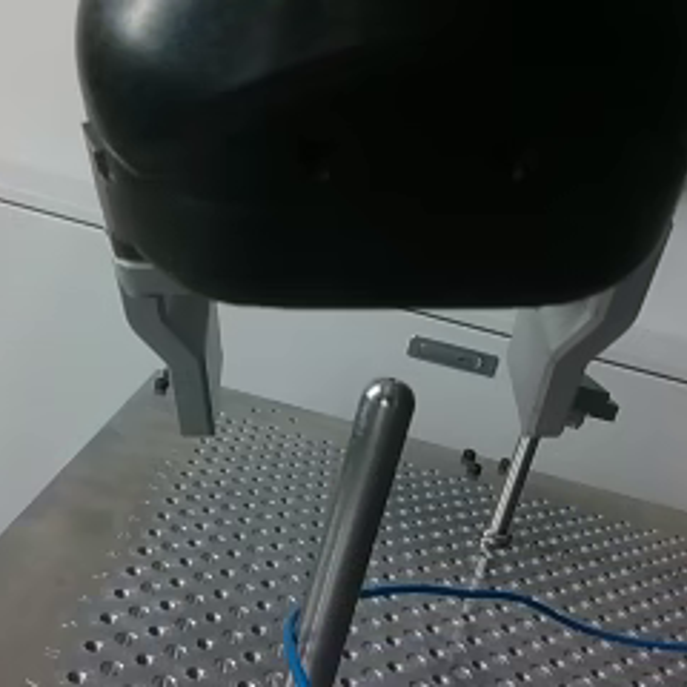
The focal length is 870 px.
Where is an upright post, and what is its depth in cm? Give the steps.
Position in the image: (353, 545)
Opposite edges: (328, 525), (374, 539)
Size in pixels = √((374 - 328)² + (539 - 525)²) = 48 px
True size ≈ 1.1 cm
Depth = focal length × true size / size in pixels = 870 × 1.1 / 48 = 19.9 cm
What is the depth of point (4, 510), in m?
1.204
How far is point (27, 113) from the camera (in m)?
1.122
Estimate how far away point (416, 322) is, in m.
1.075
